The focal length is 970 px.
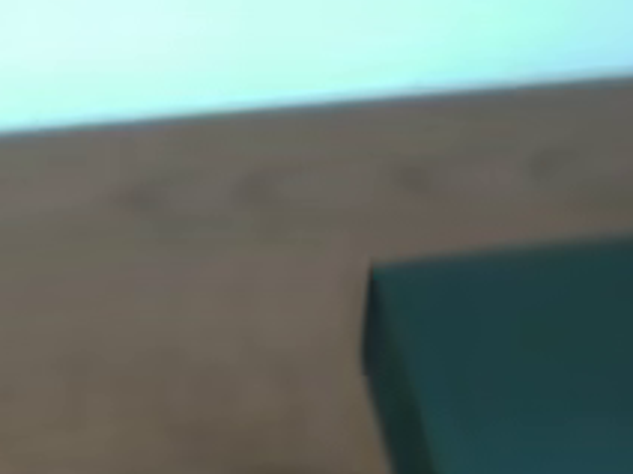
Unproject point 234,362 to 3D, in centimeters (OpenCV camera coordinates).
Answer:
(-5.1, 7.6, 58.4)

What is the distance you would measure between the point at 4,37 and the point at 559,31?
16.86 inches

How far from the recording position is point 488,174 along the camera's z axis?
2.379 ft

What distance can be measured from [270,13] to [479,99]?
17.4 cm

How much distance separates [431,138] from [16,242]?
12.39 inches

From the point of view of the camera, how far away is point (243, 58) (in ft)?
2.569

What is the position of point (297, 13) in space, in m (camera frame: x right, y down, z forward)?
(-0.019, -0.168, 0.767)

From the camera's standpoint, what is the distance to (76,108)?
785 mm

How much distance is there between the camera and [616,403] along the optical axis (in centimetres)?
46.4

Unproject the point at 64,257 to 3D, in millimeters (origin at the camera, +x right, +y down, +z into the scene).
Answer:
(-173, 14, 649)

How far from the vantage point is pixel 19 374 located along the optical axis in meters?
0.571

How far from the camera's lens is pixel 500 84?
2.718ft

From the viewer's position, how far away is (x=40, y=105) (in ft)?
2.561

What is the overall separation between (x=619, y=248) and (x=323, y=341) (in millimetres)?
171

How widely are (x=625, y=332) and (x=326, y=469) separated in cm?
16.4

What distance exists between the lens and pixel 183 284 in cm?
63.4

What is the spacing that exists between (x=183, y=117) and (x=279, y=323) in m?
0.236

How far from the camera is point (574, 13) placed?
0.804m
